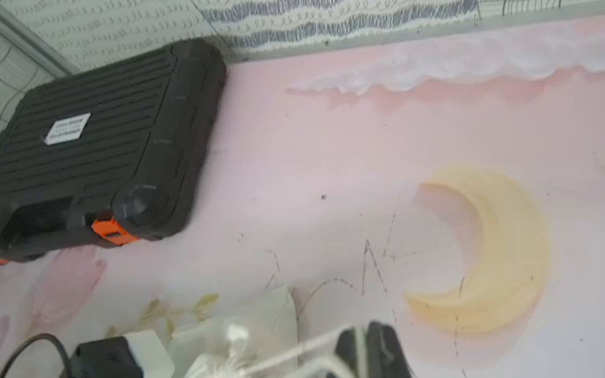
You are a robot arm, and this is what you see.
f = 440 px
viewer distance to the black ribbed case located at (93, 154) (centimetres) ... 62.7
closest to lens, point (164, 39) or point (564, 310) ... point (564, 310)
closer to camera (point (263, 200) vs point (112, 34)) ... point (263, 200)
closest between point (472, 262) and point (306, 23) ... point (472, 262)
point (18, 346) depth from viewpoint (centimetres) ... 63.8
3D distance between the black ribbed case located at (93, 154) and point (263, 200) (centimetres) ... 24.5
